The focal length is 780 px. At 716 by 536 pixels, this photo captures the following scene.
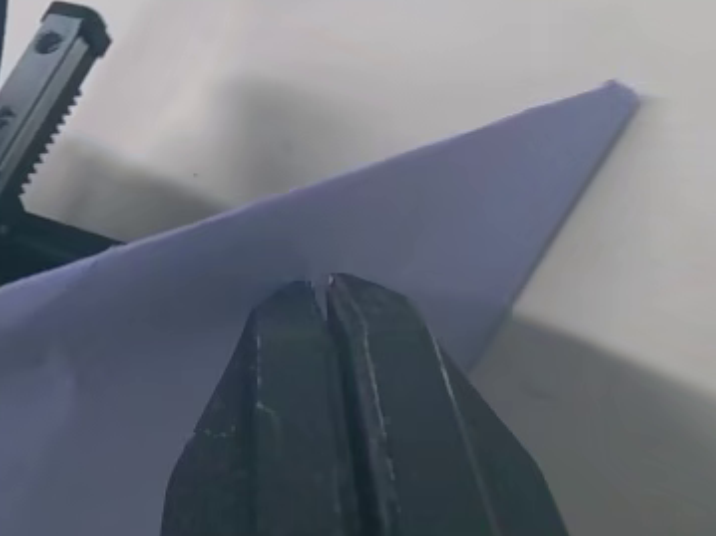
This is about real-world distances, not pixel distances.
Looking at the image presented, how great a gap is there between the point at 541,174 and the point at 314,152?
0.065m

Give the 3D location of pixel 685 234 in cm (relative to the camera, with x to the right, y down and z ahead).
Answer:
(4.4, -0.5, 11.3)

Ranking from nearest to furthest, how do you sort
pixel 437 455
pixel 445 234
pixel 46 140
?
pixel 437 455, pixel 445 234, pixel 46 140

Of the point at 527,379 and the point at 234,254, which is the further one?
the point at 527,379

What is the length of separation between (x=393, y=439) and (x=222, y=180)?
0.128 meters

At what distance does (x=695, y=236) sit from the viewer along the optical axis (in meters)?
0.112

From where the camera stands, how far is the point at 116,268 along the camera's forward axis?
0.077 meters

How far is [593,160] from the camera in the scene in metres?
0.121

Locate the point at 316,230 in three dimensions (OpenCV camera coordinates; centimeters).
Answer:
(-0.5, -0.4, 9.0)

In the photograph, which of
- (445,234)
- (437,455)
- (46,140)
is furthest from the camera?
(46,140)

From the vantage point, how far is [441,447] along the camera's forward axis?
2.61 inches

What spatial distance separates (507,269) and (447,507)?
6.1 cm

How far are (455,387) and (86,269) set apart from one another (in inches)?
1.47

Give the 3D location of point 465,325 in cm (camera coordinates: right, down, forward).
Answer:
(1.5, 0.8, 11.5)

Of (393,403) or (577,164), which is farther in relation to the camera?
(577,164)

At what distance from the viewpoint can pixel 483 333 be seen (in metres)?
0.119

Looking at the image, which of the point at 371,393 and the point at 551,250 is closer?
the point at 371,393

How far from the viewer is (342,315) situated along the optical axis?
8.0cm

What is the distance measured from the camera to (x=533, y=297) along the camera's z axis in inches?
4.81

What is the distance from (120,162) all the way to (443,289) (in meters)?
0.132

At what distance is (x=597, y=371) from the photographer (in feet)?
0.373

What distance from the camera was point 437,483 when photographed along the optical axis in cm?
6.4
